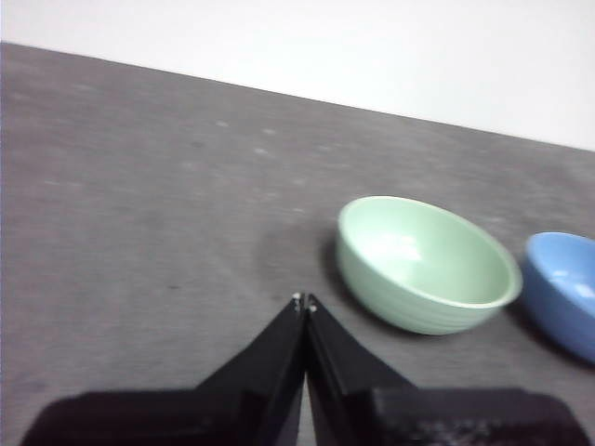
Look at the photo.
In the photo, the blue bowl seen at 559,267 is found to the right of the gripper.
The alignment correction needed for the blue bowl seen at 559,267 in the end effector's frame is 0.24 metres right and 0.11 metres down.
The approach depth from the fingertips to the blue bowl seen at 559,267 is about 0.25 metres.
